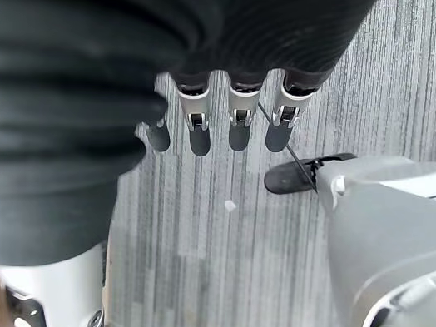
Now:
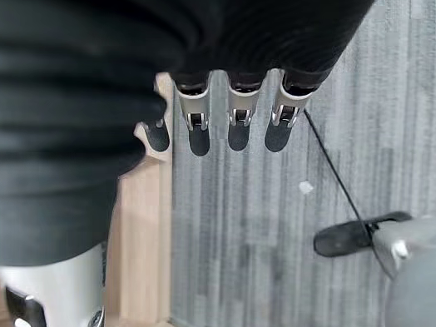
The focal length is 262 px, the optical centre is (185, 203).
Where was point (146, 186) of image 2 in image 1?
hidden
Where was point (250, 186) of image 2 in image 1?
[183, 201]
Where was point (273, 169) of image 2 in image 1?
[202, 186]
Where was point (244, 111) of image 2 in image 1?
on the gripper
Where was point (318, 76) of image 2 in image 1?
on the gripper
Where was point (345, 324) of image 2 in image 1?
out of view
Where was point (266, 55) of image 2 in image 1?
on the gripper
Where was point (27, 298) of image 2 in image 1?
on the gripper
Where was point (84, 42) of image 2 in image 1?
on the gripper
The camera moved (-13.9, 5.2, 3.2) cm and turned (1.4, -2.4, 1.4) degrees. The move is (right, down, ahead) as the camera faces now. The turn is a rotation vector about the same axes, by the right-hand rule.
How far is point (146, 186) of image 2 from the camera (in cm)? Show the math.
Same point in image 1: hidden, so can't triangulate
Depth ≈ 68.0 cm
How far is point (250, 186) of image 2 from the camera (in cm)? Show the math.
Same point in image 1: (183, 201)
Lens distortion: small
With the camera's turn undone = (183, 201) rotated by (-1.4, 2.4, -1.4) degrees = (194, 207)
Shift in x = 194 − 250 = -56 px
Pixels from centre = 194 − 185 = 9 px
Depth = (focal length × move right − pixels from centre × move ahead) ÷ shift = (262 × (-13.9) − 9 × 3.2) ÷ (-56) = (-3641.8 − 28.8) ÷ (-56) = -3670.6 ÷ (-56) = 65.5 cm
